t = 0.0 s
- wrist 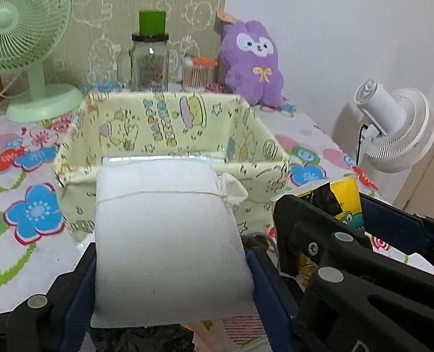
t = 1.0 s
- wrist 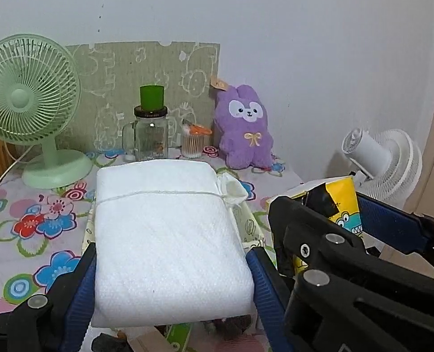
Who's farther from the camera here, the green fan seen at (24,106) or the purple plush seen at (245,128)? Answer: The purple plush.
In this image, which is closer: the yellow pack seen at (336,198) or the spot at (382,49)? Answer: The yellow pack seen at (336,198).
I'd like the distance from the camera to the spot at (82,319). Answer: 2.9 inches.
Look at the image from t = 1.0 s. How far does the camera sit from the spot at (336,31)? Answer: 28.4 inches.
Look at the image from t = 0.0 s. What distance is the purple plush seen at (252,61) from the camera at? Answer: 21.7 inches.
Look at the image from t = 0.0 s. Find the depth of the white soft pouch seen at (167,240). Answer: 4.2 inches.
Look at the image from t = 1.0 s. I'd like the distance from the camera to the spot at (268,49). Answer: 27.5 inches.
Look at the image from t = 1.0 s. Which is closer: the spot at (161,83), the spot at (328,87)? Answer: The spot at (161,83).
